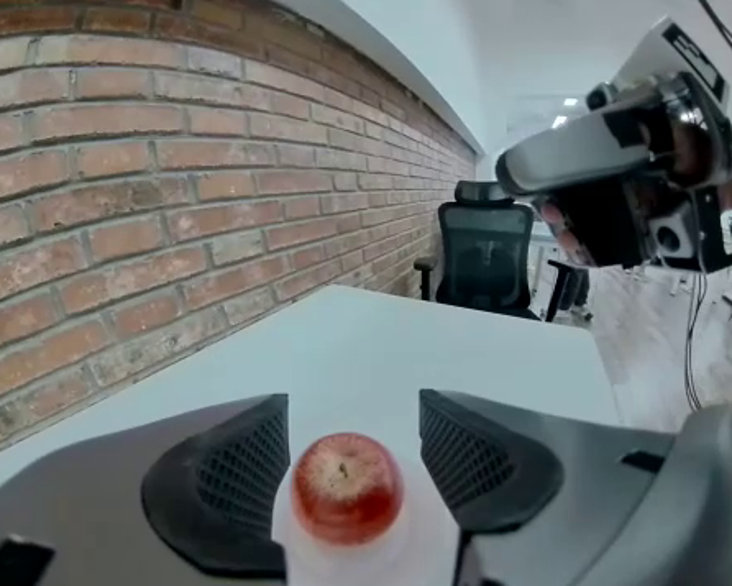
Tell me the distance between the spot at pixel (x=399, y=54) and the apple at (x=345, y=488).
Answer:
943 millimeters
Tell me by how much the spot at pixel (x=484, y=166) is farther from the camera than the spot at pixel (x=137, y=384).
Answer:
2204 millimeters
By what amount is the spot at pixel (x=320, y=109) deeper than the apple at (x=345, y=488)?
Answer:
394 millimeters
